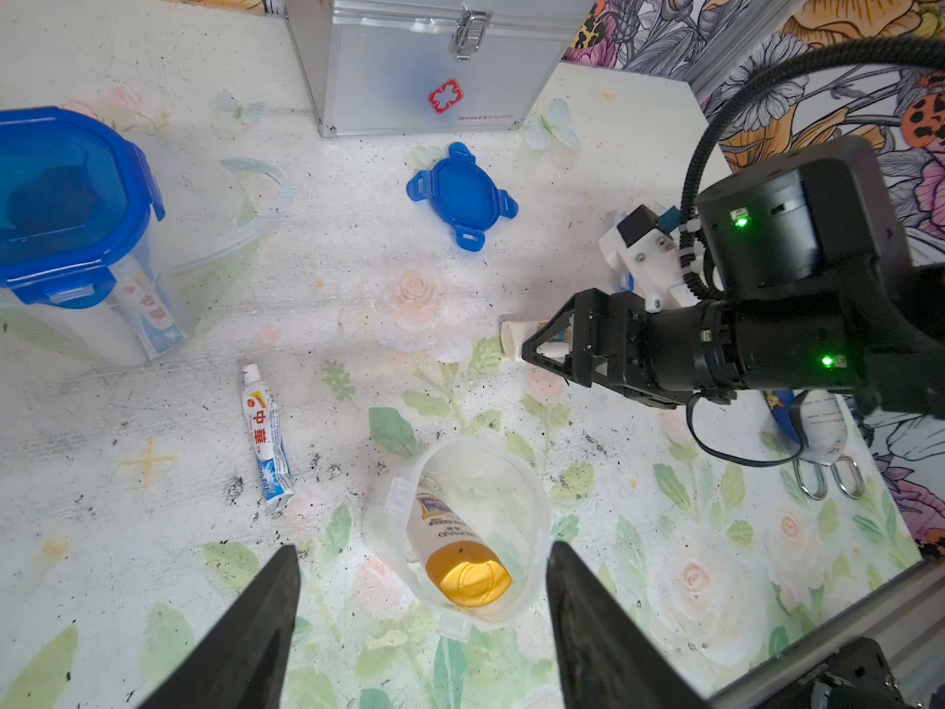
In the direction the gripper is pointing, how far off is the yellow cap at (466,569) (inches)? About 2.6 in.
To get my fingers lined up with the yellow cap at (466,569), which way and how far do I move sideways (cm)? 1.9 cm to the right.
